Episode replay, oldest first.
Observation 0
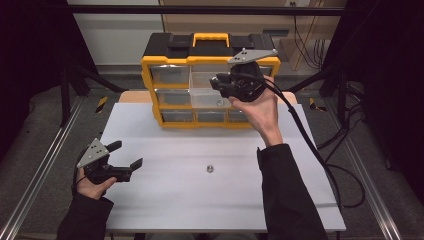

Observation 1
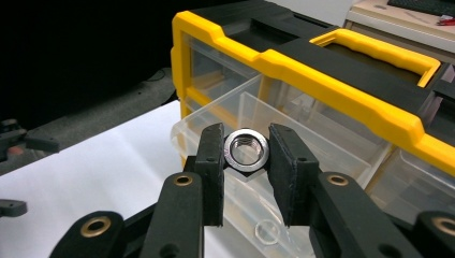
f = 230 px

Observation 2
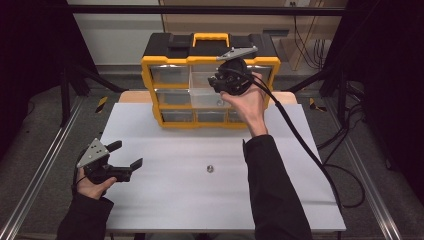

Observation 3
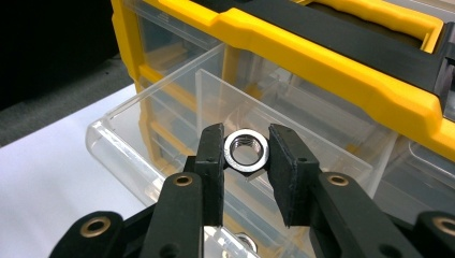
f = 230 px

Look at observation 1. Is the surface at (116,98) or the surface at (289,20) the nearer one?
The surface at (289,20)

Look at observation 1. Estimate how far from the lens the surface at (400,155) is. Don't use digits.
Sixteen centimetres

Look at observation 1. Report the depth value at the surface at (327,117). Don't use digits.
Twenty-one centimetres

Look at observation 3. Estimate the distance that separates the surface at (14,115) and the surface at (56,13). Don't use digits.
Fifty-six centimetres

